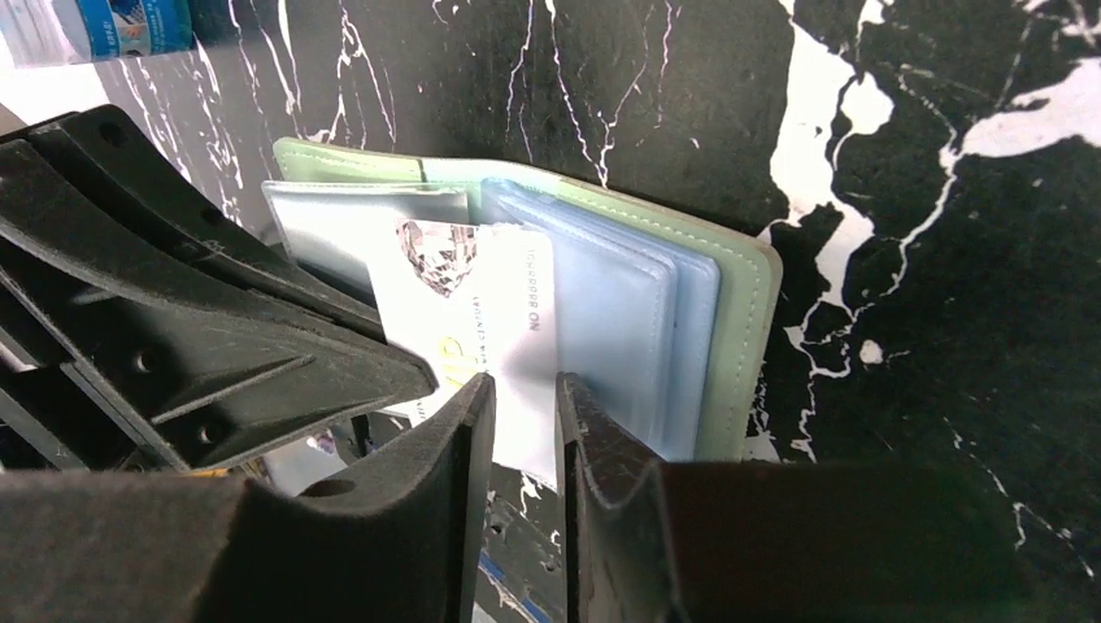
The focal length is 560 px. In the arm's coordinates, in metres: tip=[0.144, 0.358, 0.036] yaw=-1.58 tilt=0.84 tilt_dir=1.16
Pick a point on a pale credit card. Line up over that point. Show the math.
Pale credit card: at (460, 275)
Where the gripper would land: (537, 374)
Error right in the picture ≈ -0.021 m
Error up in the picture ≈ 0.025 m
Picture right, in the arm's axes = (cos(yaw), sin(yaw)) = (cos(-1.58), sin(-1.58)) = (-0.009, -1.000)
Picture up, in the arm's axes = (-sin(yaw), cos(yaw)) = (1.000, -0.009)
Move = error right × picture right + error up × picture up = -0.021 × (-0.009, -1.000) + 0.025 × (1.000, -0.009) = (0.025, 0.021) m
New position = tip + move = (0.144, 0.358) + (0.025, 0.021) = (0.169, 0.379) m
Length of the move = √(0.025² + 0.021²) = 0.033 m
Already lined up (within 0.02 m)? 0.033 ≥ 0.02, so no
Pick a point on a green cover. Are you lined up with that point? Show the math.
Green cover: at (310, 162)
Where the gripper would land: (537, 374)
Error right in the picture ≈ -0.082 m
Error up in the picture ≈ 0.043 m
Picture right, in the arm's axes = (cos(yaw), sin(yaw)) = (cos(-1.58), sin(-1.58)) = (-0.009, -1.000)
Picture up, in the arm's axes = (-sin(yaw), cos(yaw)) = (1.000, -0.009)
Move = error right × picture right + error up × picture up = -0.082 × (-0.009, -1.000) + 0.043 × (1.000, -0.009) = (0.044, 0.082) m
New position = tip + move = (0.144, 0.358) + (0.044, 0.082) = (0.188, 0.440) m
Length of the move = √(0.044² + 0.082²) = 0.093 m
Lined up (within 0.02 m)? 0.093 ≥ 0.02, so no
